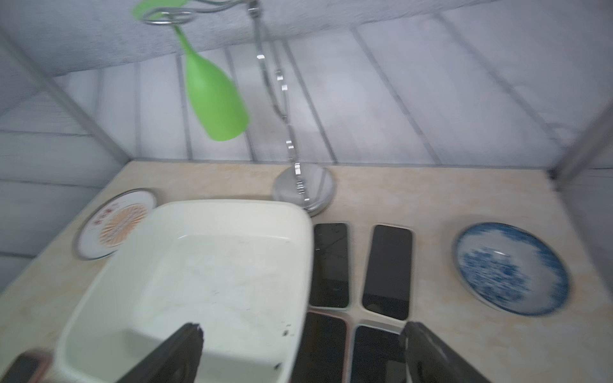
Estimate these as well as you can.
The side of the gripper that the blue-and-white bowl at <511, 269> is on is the right.
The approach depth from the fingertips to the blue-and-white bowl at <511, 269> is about 158 mm.
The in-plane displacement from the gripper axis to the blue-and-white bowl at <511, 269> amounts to 276 mm right and 115 mm down.
